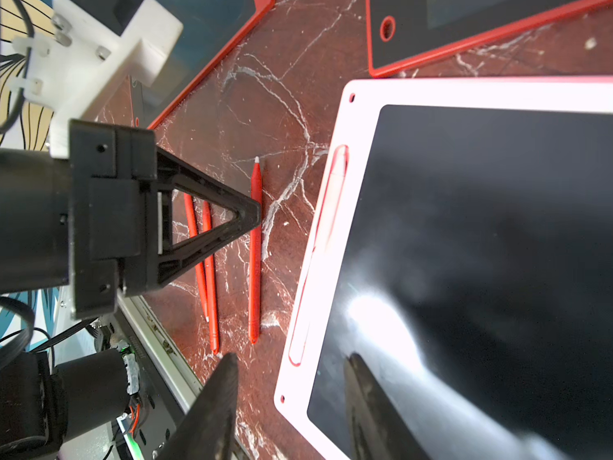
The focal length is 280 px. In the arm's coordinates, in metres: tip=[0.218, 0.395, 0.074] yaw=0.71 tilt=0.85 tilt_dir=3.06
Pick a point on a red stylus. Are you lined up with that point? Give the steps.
Red stylus: at (255, 236)
Spot straight below the gripper: (362, 327)
Error right in the picture ≈ -0.079 m
Error up in the picture ≈ 0.043 m
Picture right, in the arm's axes = (cos(yaw), sin(yaw)) = (cos(0.71), sin(0.71)) = (0.758, 0.652)
Picture up, in the arm's axes = (-sin(yaw), cos(yaw)) = (-0.652, 0.758)
Move = error right · picture right + error up · picture up = -0.079 · (0.758, 0.652) + 0.043 · (-0.652, 0.758) = (-0.088, -0.019) m
Target = tip + move = (0.218, 0.395) + (-0.088, -0.019) = (0.130, 0.376) m
Distance to move = √((-0.088)² + (-0.019)²) = 0.090 m
Lined up (within 0.02 m)? 0.090 ≥ 0.02, so no
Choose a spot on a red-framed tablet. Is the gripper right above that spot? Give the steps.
Red-framed tablet: at (439, 11)
Spot straight below the gripper: (362, 327)
Error right in the picture ≈ 0.042 m
Error up in the picture ≈ 0.135 m
Picture right, in the arm's axes = (cos(yaw), sin(yaw)) = (cos(0.71), sin(0.71)) = (0.758, 0.652)
Picture up, in the arm's axes = (-sin(yaw), cos(yaw)) = (-0.652, 0.758)
Move = error right · picture right + error up · picture up = 0.042 · (0.758, 0.652) + 0.135 · (-0.652, 0.758) = (-0.056, 0.130) m
Target = tip + move = (0.218, 0.395) + (-0.056, 0.130) = (0.162, 0.525) m
Distance to move = √((-0.056)² + 0.130²) = 0.142 m
Lined up (within 0.02 m)? 0.142 ≥ 0.02, so no
